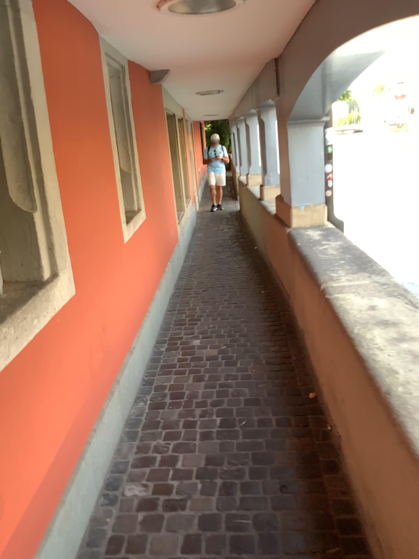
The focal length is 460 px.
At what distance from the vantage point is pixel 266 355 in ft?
10.5

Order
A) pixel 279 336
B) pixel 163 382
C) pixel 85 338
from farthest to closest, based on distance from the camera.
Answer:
pixel 279 336 → pixel 163 382 → pixel 85 338

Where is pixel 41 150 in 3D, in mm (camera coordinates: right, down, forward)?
(-610, -459, 1664)

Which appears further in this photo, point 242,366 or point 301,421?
point 242,366

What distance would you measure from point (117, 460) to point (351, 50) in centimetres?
213

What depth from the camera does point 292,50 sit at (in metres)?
2.96

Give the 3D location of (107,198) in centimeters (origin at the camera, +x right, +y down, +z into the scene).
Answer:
(-56, -43, 249)

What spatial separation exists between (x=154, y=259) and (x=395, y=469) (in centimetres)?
294

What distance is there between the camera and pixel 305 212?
3.99m

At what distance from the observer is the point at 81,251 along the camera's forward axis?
202 centimetres

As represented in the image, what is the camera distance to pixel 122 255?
2781 millimetres

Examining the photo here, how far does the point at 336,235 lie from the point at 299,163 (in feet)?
2.77

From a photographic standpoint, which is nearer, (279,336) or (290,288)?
(279,336)

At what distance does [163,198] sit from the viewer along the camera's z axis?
4676 mm

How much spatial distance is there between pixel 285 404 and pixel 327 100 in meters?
1.93

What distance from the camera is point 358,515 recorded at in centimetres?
178

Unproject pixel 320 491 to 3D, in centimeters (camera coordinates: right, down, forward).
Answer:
(46, 89, 192)

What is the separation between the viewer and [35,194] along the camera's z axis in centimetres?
166

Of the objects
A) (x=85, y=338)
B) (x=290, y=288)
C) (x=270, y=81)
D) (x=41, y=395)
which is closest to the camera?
(x=41, y=395)

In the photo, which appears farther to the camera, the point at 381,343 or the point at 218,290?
the point at 218,290

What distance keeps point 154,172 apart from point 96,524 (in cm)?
311

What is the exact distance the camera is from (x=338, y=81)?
2.54 m

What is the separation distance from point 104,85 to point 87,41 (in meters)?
0.37
